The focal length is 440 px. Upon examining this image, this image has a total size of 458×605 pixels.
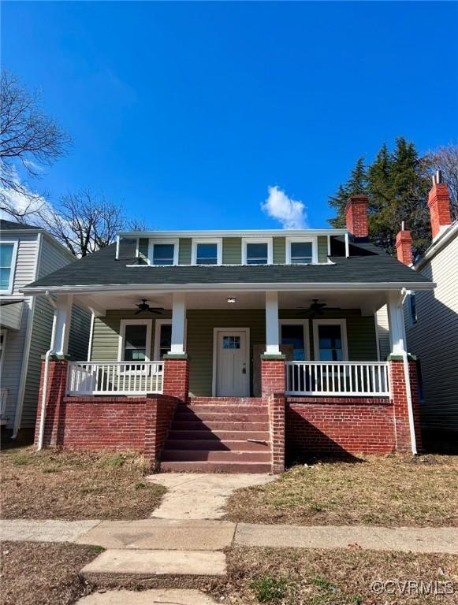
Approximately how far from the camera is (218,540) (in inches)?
175

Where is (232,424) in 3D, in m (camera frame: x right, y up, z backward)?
(0.06, -2.49, -8.92)

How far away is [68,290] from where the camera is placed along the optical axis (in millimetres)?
10297

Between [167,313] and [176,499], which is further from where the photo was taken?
[167,313]

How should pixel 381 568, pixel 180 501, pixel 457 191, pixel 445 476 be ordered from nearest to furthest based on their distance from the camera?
pixel 381 568, pixel 180 501, pixel 445 476, pixel 457 191

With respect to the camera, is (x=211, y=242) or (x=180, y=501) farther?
(x=211, y=242)

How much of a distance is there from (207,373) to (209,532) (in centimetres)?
792

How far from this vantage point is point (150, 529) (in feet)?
15.9

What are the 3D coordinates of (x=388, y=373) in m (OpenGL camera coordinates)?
(3.52, -1.56, -9.71)

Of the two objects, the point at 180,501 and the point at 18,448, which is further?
the point at 18,448

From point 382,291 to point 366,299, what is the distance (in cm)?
123

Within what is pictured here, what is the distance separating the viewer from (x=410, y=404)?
9188 mm

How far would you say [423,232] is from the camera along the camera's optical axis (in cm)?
2661

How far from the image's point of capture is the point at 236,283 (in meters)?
10.1

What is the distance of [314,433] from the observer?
30.2 ft

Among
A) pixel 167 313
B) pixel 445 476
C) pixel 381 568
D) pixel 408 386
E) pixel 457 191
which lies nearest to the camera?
pixel 381 568

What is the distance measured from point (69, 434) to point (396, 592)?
7721 millimetres

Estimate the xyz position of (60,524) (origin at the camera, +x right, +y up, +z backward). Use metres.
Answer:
(-1.99, -2.62, -5.18)

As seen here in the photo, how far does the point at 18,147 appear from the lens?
19.6 m

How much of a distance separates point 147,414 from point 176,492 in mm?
1797

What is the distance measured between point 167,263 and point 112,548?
966 centimetres

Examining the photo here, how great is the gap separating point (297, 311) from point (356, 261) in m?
2.18

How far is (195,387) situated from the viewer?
1260 cm
